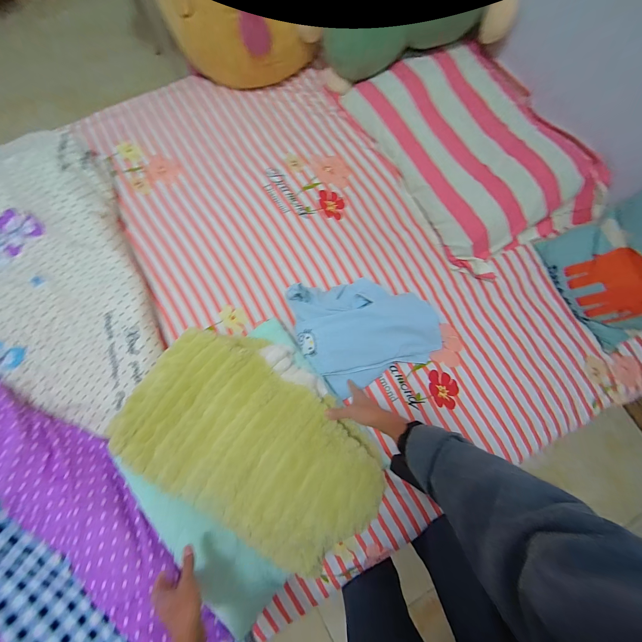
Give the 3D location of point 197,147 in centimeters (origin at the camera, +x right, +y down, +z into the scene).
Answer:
(-38.3, -53.6, 86.2)

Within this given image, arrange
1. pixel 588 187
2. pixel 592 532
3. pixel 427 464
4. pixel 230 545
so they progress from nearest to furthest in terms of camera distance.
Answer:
pixel 592 532, pixel 427 464, pixel 230 545, pixel 588 187

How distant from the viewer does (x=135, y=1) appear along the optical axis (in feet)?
4.166

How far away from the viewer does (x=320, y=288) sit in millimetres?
764

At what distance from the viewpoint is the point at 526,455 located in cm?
71.1

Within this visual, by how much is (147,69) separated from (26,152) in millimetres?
1082

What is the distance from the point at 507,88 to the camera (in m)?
0.797

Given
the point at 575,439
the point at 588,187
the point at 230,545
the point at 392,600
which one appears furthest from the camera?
the point at 575,439

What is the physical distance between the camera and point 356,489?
0.496m

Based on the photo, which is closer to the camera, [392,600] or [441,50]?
[392,600]

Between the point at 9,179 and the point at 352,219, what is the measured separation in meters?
0.908

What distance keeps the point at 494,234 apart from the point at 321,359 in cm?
58.3

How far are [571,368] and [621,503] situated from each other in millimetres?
683

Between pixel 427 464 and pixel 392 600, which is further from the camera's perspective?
pixel 392 600

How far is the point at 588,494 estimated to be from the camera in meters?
1.045

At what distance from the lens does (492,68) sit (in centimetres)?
80.9

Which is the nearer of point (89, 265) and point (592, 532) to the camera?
point (592, 532)

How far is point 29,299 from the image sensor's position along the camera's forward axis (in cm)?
69.2

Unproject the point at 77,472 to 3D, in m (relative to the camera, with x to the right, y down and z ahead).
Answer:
(-0.500, 0.311, 0.573)

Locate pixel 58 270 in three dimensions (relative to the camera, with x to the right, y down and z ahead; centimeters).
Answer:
(-64.8, -12.5, 68.8)

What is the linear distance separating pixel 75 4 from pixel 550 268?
2397mm

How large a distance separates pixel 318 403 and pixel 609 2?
5.547 feet

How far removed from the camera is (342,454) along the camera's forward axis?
1.696 feet
